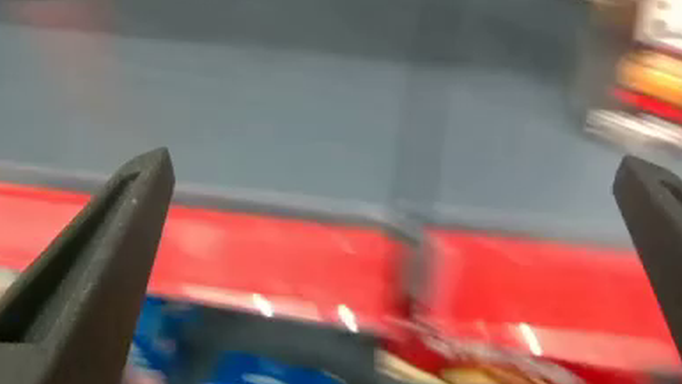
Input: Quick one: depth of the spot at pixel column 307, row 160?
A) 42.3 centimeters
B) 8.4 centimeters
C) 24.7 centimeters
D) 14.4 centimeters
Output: C
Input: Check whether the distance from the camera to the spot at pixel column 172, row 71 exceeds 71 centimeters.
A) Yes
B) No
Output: B
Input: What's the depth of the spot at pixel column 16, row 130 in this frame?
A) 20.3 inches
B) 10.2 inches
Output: B
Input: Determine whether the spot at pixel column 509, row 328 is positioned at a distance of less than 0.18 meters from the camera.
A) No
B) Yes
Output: A
